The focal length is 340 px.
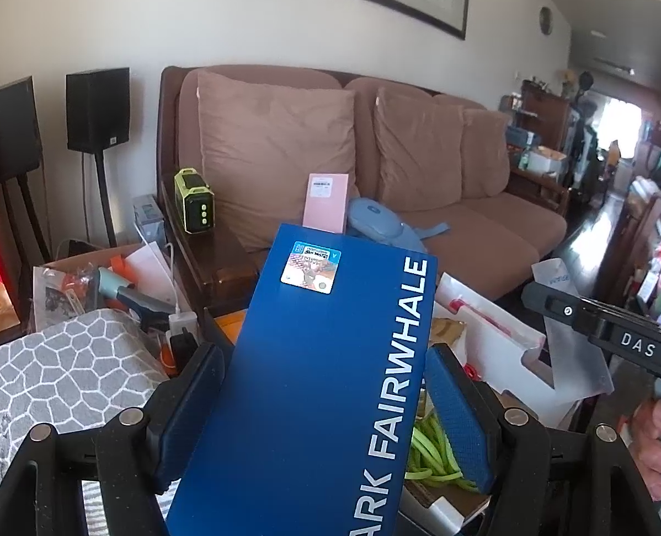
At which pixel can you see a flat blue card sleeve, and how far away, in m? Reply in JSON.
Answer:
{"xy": [326, 401], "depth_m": 0.103}

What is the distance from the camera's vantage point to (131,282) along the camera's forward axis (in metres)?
0.676

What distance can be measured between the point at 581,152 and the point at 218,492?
12.836 ft

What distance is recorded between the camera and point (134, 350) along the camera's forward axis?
33.7 centimetres

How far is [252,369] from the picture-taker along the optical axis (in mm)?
108

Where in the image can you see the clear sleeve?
[574, 357]

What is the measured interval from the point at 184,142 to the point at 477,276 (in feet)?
3.243

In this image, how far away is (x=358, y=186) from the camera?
4.058 feet

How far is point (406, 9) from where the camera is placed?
1.296 metres

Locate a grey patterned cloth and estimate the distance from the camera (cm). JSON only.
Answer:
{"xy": [67, 363], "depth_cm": 29.0}

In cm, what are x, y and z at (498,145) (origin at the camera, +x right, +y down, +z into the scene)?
(95.1, -68.3, 166.7)

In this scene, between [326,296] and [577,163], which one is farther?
[577,163]

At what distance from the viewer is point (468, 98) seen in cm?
189.6

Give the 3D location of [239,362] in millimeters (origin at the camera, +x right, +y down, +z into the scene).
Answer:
(-31, 32, 109)

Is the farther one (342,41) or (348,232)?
(342,41)

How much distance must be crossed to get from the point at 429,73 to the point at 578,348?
6.037 feet

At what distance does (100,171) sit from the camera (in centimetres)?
79.4

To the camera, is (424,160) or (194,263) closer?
(194,263)

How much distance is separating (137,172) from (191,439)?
45.54 inches

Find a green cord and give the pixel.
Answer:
(431,456)

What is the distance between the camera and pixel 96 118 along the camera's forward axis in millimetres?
665
